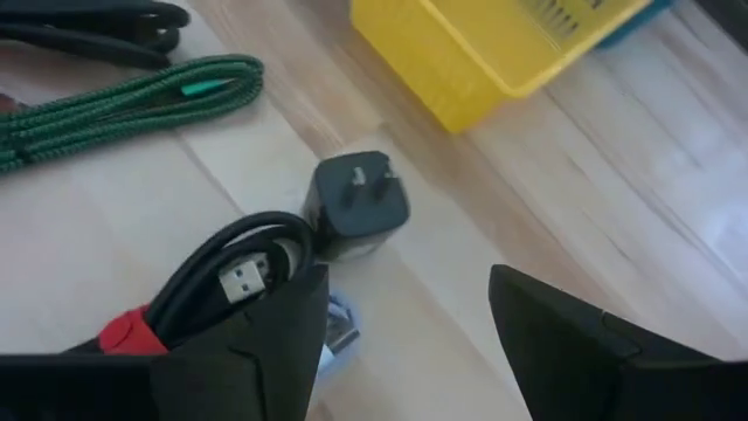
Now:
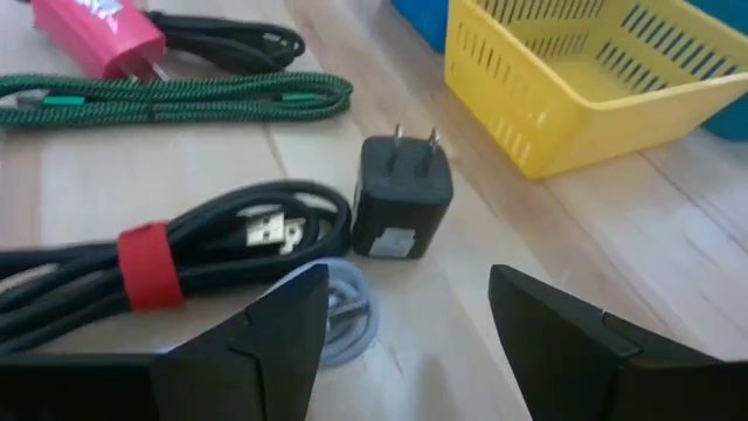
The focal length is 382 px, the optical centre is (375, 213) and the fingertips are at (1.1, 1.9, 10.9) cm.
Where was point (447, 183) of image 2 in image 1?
[401, 201]
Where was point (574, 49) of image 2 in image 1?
out of view
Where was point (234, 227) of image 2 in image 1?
[210, 289]
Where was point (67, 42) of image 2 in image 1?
out of view
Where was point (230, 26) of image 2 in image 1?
[84, 9]
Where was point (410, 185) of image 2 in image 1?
[374, 215]
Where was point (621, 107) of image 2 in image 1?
[538, 86]
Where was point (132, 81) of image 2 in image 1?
out of view
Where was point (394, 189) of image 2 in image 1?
[360, 223]
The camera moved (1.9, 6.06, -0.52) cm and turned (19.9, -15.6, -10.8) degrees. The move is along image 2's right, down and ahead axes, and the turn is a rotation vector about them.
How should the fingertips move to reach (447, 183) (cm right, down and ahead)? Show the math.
Same point in image 1: (401, 201)
Lens distortion: small
Corrected for the turn = (401, 201) rotated by (-19.9, 15.6, 10.8) degrees = (504, 358)
Shift in y = 358 - 183 = 175 px
Pixels from centre = 358 - 213 = 145 px
Depth = (focal length * move down - pixels from centre * move ahead) / shift = (382 * 6.06 - 145 * (-0.52)) / 175 = (2314.92 - (-75.4)) / 175 = 2390.32 / 175 = 13.7 cm
Right of the camera = (x - centre x) * depth / focal length = (447 - 375) * 13.7 / 382 = 2.6 cm
Down from the camera = (y - centre y) * depth / focal length = (183 - 213) * 13.7 / 382 = -1.1 cm
From the fingertips = (right, down, depth) - fingertips = (2.6, -1.1, 13.7) - (1.1, 1.9, 10.9) = (1.5, -3.0, 2.8) cm
Between the fingers? no
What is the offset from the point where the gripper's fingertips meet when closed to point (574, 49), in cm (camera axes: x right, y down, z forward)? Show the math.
Same point in image 1: out of view, so can't triangulate
Estimated depth ≈ 27.8 cm
Right of the camera ≈ 14.7 cm
Down from the camera ≈ -12.0 cm
From the fingertips = (right, down, depth) - fingertips = (14.7, -12.0, 27.8) - (1.1, 1.9, 10.9) = (13.6, -13.9, 16.9) cm
Between the fingers? no
